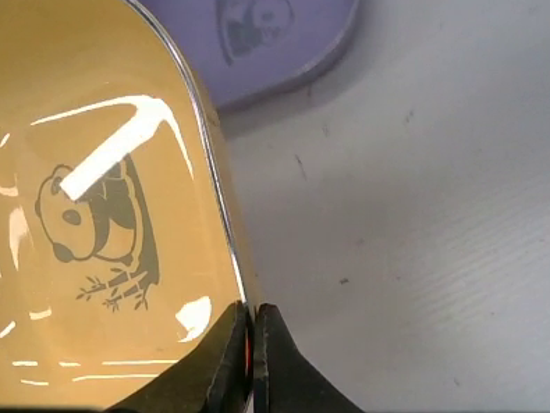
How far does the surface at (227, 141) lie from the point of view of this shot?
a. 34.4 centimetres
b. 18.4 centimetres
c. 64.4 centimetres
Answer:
a. 34.4 centimetres
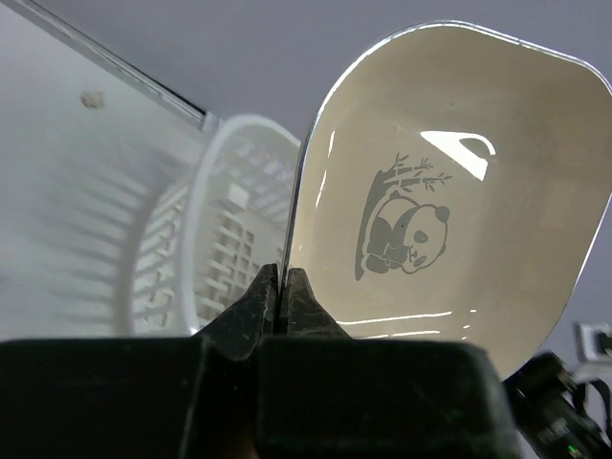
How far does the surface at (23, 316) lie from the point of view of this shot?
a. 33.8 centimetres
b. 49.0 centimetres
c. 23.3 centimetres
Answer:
a. 33.8 centimetres
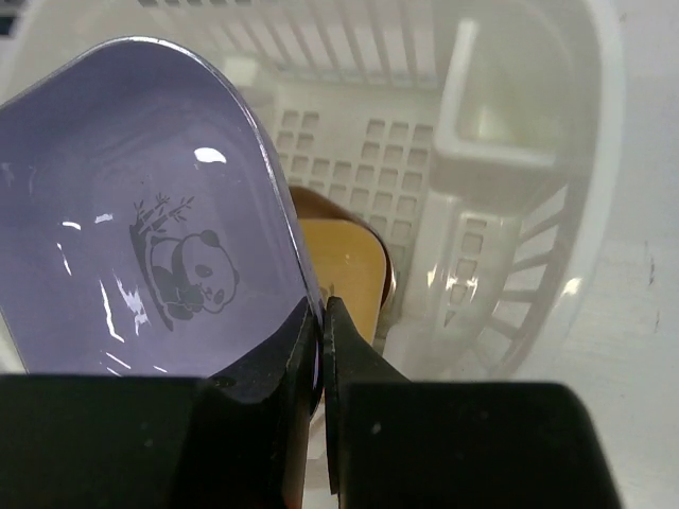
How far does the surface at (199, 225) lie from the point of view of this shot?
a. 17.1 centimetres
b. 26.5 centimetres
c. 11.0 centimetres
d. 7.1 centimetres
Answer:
a. 17.1 centimetres
